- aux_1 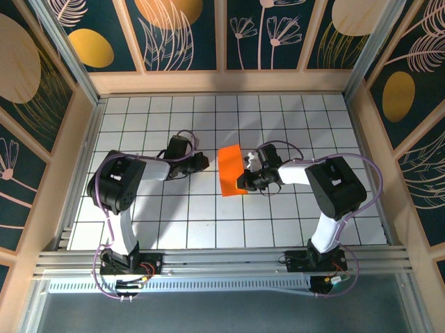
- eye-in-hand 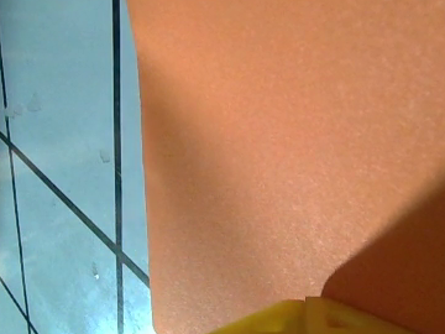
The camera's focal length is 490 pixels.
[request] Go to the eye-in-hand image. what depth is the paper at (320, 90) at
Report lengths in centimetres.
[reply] 7.6 centimetres
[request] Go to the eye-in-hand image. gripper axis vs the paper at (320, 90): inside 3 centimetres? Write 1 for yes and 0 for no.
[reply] 0
